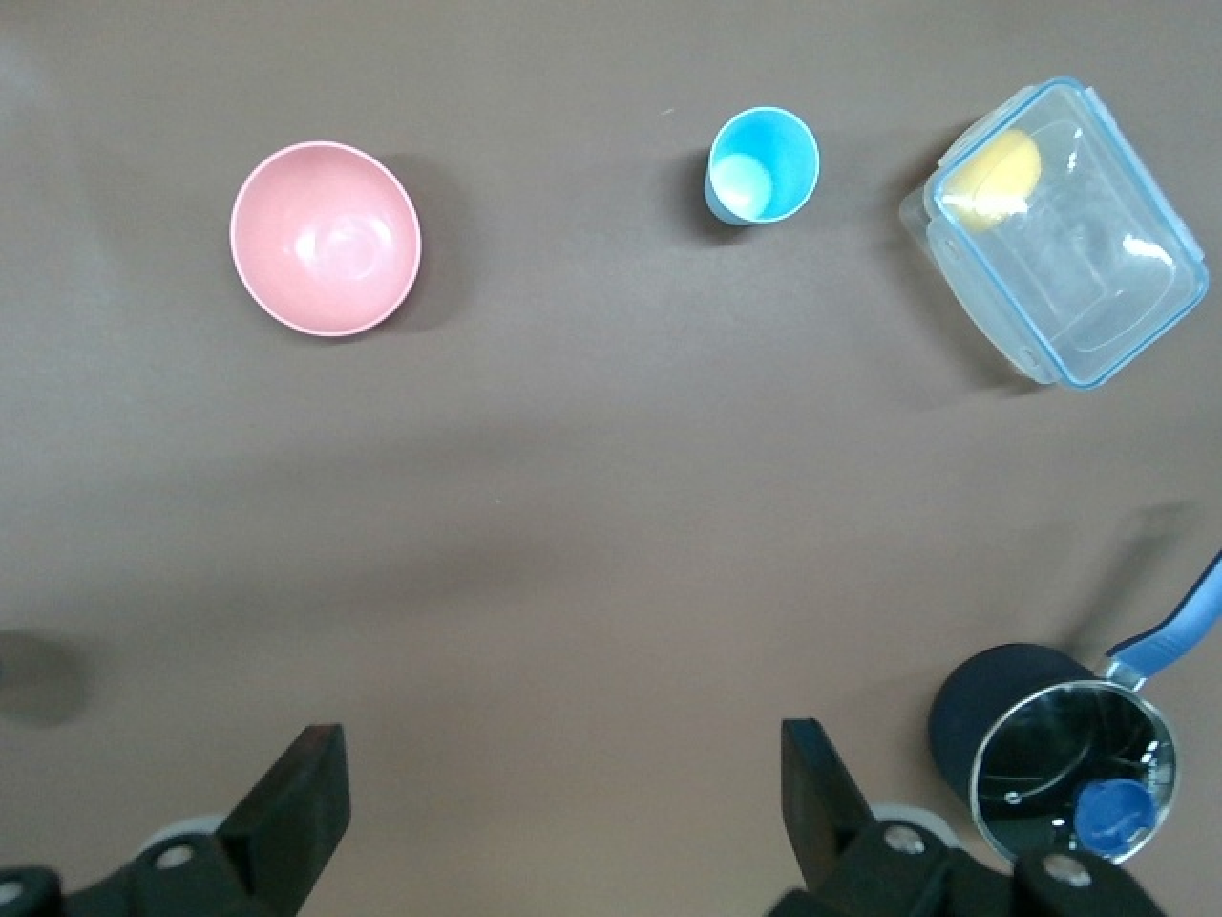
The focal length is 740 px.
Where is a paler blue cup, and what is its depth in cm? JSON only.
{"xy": [760, 176], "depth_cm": 57.2}
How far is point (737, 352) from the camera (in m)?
0.600
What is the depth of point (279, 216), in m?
0.539
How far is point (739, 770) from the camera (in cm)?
66.2
